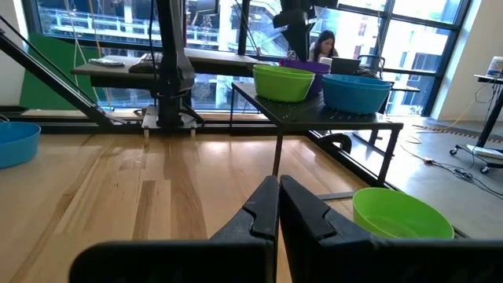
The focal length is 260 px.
[request] Is the green bowl near column 395, row 216 closer to the image's left edge than to its right edge?
[reply] no
[request] Which side edge of the image is the green bowl near column 395, row 216 not close to, right or left?
[reply] left
